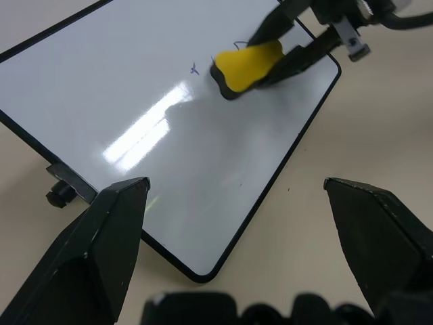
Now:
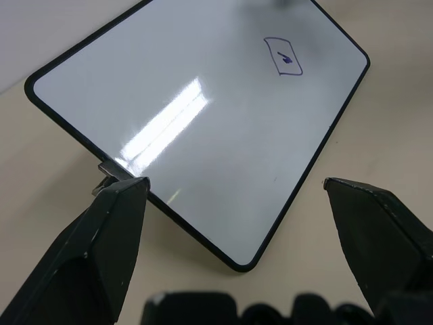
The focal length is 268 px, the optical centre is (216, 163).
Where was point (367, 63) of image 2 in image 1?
[338, 72]
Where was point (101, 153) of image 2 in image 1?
[51, 155]
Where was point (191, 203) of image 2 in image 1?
[148, 210]
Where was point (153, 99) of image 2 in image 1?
[113, 100]
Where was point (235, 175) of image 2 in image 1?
[197, 181]
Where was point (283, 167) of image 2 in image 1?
[248, 174]
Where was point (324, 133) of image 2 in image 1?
[292, 141]
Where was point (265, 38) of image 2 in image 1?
[235, 43]
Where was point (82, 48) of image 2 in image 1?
[36, 43]
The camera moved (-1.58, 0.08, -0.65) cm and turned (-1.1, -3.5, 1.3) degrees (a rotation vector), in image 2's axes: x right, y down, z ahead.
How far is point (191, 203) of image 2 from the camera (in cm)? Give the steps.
Match in image 1: (148, 210)
Lens distortion: small
With the camera's turn undone = (148, 210) rotated by (1.1, 3.5, -1.3) degrees = (166, 205)
Disparity in x = 166 - 191 = -25 px
Pixels from centre = 166 - 216 = -50 px
Depth = (focal length × move right - pixels from centre × move ahead) / disparity = (268 × (-1.58) - (-50) × (-0.65)) / (-25) = (-423.44 - 32.5) / (-25) = -455.94 / (-25) = 18.2 cm
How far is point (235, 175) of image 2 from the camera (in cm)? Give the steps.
Match in image 1: (197, 181)
Lens distortion: small
With the camera's turn undone = (197, 181) rotated by (1.1, 3.5, -1.3) degrees = (214, 176)
Disparity in x = 214 - 235 = -21 px
Pixels from centre = 214 - 216 = -2 px
Depth = (focal length × move right - pixels from centre × move ahead) / disparity = (268 × (-1.58) - (-2) × (-0.65)) / (-21) = (-423.44 - 1.3) / (-21) = -424.74 / (-21) = 20.2 cm
